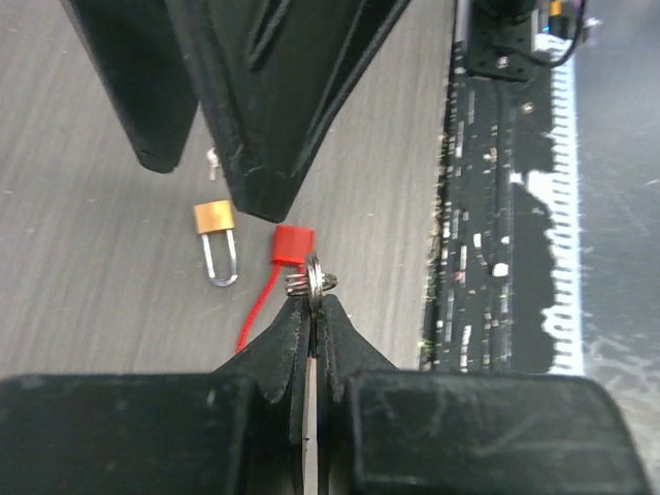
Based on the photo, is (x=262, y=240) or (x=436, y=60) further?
(x=436, y=60)

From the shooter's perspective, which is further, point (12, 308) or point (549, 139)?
point (549, 139)

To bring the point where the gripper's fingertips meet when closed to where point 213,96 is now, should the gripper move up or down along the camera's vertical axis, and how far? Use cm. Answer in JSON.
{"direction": "up", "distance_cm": 4.9}

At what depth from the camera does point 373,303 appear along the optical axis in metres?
0.382

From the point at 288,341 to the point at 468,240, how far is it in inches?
13.41

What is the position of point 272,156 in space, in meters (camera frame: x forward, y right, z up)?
(0.099, -0.013, 0.020)

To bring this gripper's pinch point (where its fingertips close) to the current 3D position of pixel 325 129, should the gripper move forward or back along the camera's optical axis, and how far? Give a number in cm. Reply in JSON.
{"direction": "back", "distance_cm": 4.4}

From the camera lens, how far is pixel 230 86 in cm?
8.8

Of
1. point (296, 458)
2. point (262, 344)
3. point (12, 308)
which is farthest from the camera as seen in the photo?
point (12, 308)

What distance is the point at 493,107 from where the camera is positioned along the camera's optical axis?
1.496 feet

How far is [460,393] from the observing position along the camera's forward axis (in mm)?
34

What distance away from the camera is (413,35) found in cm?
47.5

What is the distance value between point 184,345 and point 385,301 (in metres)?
0.170

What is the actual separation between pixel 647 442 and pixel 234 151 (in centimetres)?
43.0

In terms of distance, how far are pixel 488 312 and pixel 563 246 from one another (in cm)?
10.0

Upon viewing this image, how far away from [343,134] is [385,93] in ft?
0.215

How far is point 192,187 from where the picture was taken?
1.299 ft

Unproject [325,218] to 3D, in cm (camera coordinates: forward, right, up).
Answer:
(40.1, -0.4, 2.6)

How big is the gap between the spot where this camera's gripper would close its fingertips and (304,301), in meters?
0.019

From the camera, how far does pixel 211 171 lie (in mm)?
402

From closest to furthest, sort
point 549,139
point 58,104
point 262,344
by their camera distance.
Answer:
point 262,344, point 58,104, point 549,139

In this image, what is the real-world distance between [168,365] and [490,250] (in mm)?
294

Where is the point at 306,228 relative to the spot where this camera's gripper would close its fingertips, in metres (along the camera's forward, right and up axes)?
(0.227, -0.013, 0.035)

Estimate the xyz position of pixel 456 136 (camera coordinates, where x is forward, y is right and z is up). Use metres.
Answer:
(0.442, 0.124, 0.109)

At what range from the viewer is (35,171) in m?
0.384

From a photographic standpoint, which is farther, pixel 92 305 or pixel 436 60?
pixel 436 60

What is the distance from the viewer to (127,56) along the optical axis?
14.5 centimetres
